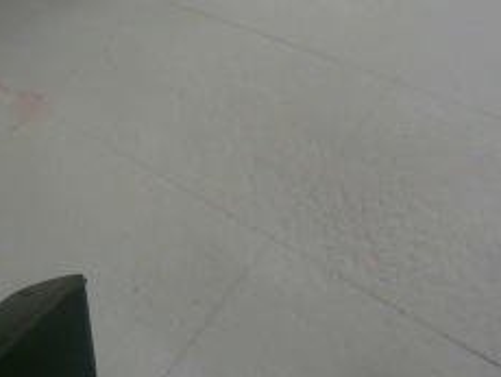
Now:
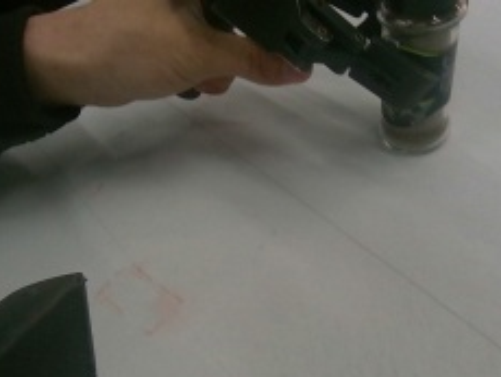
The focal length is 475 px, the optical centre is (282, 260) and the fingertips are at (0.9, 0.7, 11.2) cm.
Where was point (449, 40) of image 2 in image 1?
out of view
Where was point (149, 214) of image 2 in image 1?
out of view
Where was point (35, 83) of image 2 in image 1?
out of view
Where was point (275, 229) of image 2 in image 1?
[123, 21]
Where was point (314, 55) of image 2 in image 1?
out of view
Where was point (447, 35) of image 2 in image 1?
out of view
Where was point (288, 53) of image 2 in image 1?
out of view
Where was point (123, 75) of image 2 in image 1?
out of view
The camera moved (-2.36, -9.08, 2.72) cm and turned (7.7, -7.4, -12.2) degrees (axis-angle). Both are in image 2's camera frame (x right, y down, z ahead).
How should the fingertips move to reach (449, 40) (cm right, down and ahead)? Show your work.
Match in image 1: out of view, so can't triangulate
Depth by eye ≈ 22.3 cm
Right of the camera = (x - centre x) × depth / focal length = (449 - 282) × 22.3 / 475 = 7.8 cm
Down from the camera = (y - centre y) × depth / focal length = (40 - 260) × 22.3 / 475 = -10.3 cm
Offset = (right, down, depth) - fingertips = (7.8, -10.3, 22.3) - (0.9, 0.7, 11.2) = (6.9, -11.0, 11.1) cm
Between the fingers? no
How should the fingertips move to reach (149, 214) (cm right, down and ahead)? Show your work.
Match in image 1: out of view, so can't triangulate
Depth by eye ≈ 27.8 cm
Right of the camera = (x - centre x) × depth / focal length = (149 - 282) × 27.8 / 475 = -7.8 cm
Down from the camera = (y - centre y) × depth / focal length = (214 - 260) × 27.8 / 475 = -2.7 cm
Offset = (right, down, depth) - fingertips = (-7.8, -2.7, 27.8) - (0.9, 0.7, 11.2) = (-8.7, -3.4, 16.6) cm
Between the fingers? no
